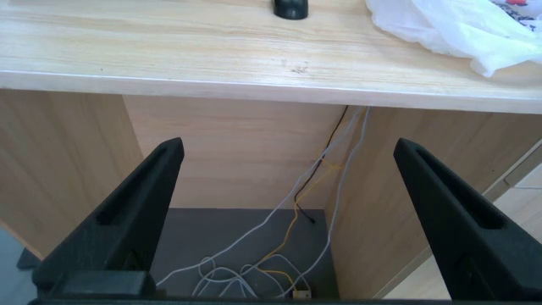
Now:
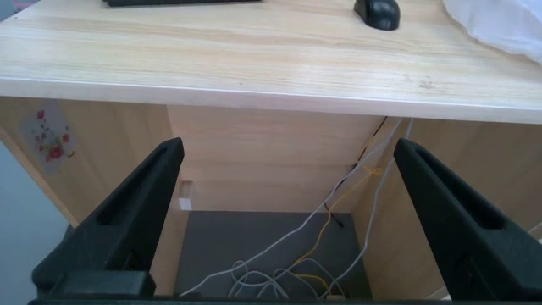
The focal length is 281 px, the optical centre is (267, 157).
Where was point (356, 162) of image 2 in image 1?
[319, 157]
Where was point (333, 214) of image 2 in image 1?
[301, 211]
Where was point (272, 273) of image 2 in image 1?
[239, 269]
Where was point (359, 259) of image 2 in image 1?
[324, 255]
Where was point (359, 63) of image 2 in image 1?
[242, 50]
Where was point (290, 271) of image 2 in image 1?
[257, 267]
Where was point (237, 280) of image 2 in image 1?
[203, 276]
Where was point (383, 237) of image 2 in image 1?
[346, 232]
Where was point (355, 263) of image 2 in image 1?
[319, 259]
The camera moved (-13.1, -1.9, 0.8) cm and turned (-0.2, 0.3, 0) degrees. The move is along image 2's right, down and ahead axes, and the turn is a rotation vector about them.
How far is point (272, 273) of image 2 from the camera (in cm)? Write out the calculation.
Same point in image 1: (239, 269)
Lens distortion: small
Corrected for the turn = (239, 269) rotated by (0.2, -0.3, 0) degrees = (238, 268)
Disparity in x = 238 - 272 = -34 px
Pixels from centre = 238 - 267 = -29 px
Depth = (focal length · move right - pixels from centre · move ahead) / disparity = (281 · (-13.1) - (-29) · 0.8) / (-34) = (-3681.1 - (-23.2)) / (-34) = -3657.9 / (-34) = 107.6 cm
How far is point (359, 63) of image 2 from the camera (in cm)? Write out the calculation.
Same point in image 1: (242, 50)
Lens distortion: small
Corrected for the turn = (242, 50) rotated by (0.2, -0.3, 0) degrees = (240, 49)
Disparity in x = 240 - 359 = -119 px
Pixels from centre = 240 - 267 = -27 px
Depth = (focal length · move right - pixels from centre · move ahead) / disparity = (281 · (-13.1) - (-27) · 0.8) / (-119) = (-3681.1 - (-21.6)) / (-119) = -3659.5 / (-119) = 30.8 cm
